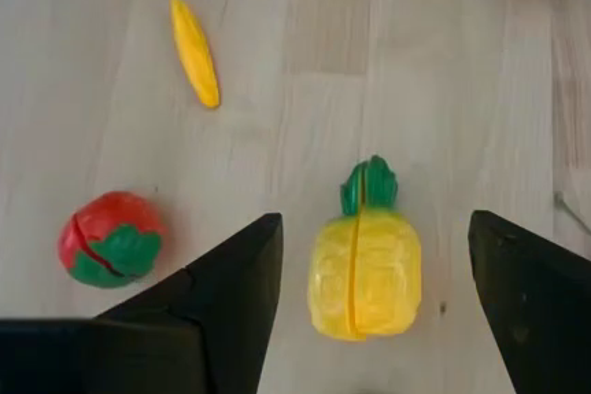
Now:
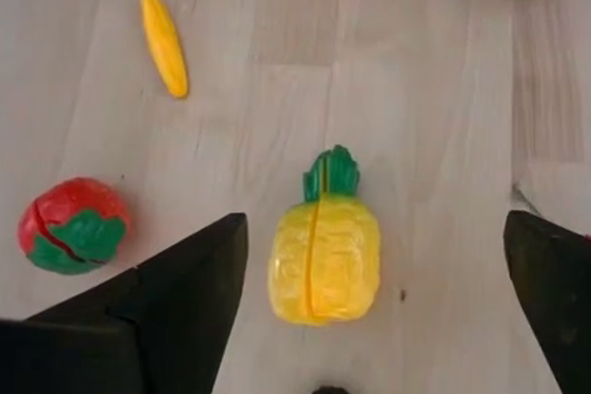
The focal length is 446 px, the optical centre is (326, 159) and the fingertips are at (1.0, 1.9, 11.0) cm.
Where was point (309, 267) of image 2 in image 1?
[352, 283]
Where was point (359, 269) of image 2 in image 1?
[402, 285]
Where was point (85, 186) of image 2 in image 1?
[121, 200]
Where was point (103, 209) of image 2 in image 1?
[139, 223]
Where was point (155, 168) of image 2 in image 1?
[188, 179]
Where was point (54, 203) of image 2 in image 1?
[92, 219]
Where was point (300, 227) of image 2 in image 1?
[341, 242]
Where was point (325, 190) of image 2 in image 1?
[364, 202]
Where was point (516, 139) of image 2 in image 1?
[557, 146]
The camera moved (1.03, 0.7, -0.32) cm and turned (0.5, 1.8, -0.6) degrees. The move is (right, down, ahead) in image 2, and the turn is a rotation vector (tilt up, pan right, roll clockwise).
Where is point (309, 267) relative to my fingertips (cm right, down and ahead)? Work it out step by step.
Same point in image 1: (352, 283)
Lens distortion: small
Corrected for the turn = (352, 283) rotated by (-0.5, -1.8, 0.6) degrees = (337, 287)
Disparity in x = 337 - 309 = 28 px
Pixels from centre = 337 - 326 = 11 px
Depth = (focal length · move right - pixels from centre · move ahead) / disparity = (446 · 1.03 - 11 · (-0.32)) / 28 = (459.38 - (-3.52)) / 28 = 462.9 / 28 = 16.5 cm
Right of the camera = (x - centre x) · depth / focal length = (309 - 326) · 16.5 / 446 = -0.6 cm
Down from the camera = (y - centre y) · depth / focal length = (267 - 159) · 16.5 / 446 = 4.0 cm
Offset = (right, down, depth) - fingertips = (-0.6, 4.0, 16.5) - (1.0, 1.9, 11.0) = (-1.6, 2.1, 5.5) cm
Would the fingertips close on that exact spot? no
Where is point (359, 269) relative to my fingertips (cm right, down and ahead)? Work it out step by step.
Same point in image 1: (402, 285)
Lens distortion: small
Corrected for the turn = (402, 285) rotated by (-0.5, -1.8, 0.6) degrees = (386, 289)
Disparity in x = 386 - 359 = 27 px
Pixels from centre = 386 - 326 = 60 px
Depth = (focal length · move right - pixels from centre · move ahead) / disparity = (446 · 1.03 - 60 · (-0.32)) / 27 = (459.38 - (-19.2)) / 27 = 478.58 / 27 = 17.7 cm
Right of the camera = (x - centre x) · depth / focal length = (359 - 326) · 17.7 / 446 = 1.3 cm
Down from the camera = (y - centre y) · depth / focal length = (269 - 159) · 17.7 / 446 = 4.4 cm
Offset = (right, down, depth) - fingertips = (1.3, 4.4, 17.7) - (1.0, 1.9, 11.0) = (0.3, 2.5, 6.7) cm
Would the fingertips close on that exact spot? no
